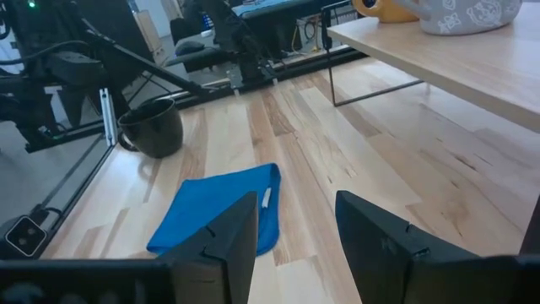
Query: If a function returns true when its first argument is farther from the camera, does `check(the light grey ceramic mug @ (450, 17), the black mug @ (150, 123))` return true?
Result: no
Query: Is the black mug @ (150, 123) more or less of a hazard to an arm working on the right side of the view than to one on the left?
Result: less
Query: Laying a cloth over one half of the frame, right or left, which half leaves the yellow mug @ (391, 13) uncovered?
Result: left
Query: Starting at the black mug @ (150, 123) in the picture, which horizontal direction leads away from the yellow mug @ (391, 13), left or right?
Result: left
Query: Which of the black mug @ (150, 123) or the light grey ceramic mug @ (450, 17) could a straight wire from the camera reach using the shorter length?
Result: the light grey ceramic mug
